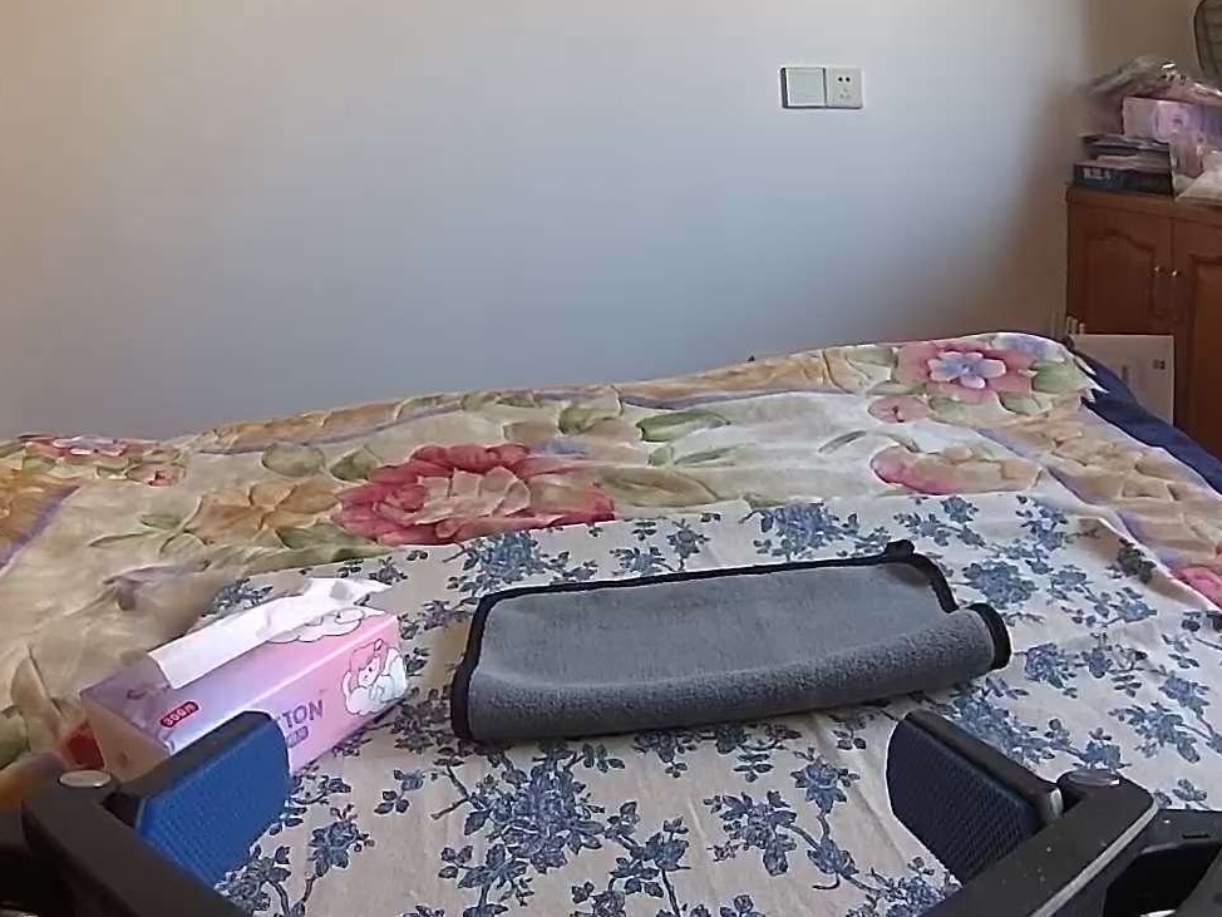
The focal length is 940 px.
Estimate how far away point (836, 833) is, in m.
0.385
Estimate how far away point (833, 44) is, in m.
1.726
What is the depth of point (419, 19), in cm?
164.7
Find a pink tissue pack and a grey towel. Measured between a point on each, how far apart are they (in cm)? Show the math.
Pink tissue pack: pixel (316, 656), depth: about 45.5 cm
Grey towel: pixel (727, 645), depth: about 53.6 cm
Offset in the image plane: about 21.7 cm
Depth offset = 53.6 - 45.5 = 8.1 cm
Distance = sqrt(offset in the image plane^2 + depth offset^2) = sqrt(21.7^2 + 8.1^2) = 23.2 cm
